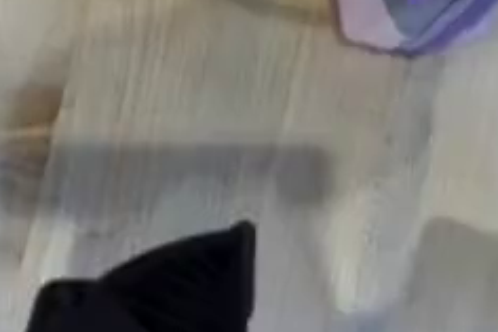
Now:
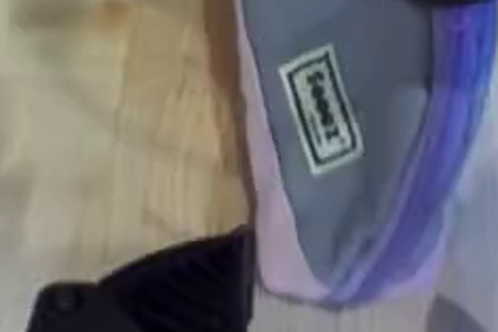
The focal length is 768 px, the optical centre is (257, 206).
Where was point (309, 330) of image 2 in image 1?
[272, 52]
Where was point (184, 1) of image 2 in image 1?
out of view
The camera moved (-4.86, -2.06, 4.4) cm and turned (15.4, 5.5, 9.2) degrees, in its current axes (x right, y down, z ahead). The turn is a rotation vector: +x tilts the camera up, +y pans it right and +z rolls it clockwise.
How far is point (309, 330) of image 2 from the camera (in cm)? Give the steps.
In image 1: (272, 52)
Lens distortion: small
With the camera's turn undone = (272, 52) rotated by (-15.4, -5.5, -9.2) degrees = (190, 265)
Disparity in x = 190 - 309 = -119 px
Pixels from centre = 190 - 257 = -67 px
Depth = (focal length * move right - pixels from centre * move ahead) / disparity = (768 * (-4.86) - (-67) * 4.4) / (-119) = (-3732.48 - (-294.8)) / (-119) = -3437.68 / (-119) = 28.9 cm
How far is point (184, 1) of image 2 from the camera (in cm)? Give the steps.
In image 1: out of view, so can't triangulate
Depth by eye: about 32.2 cm
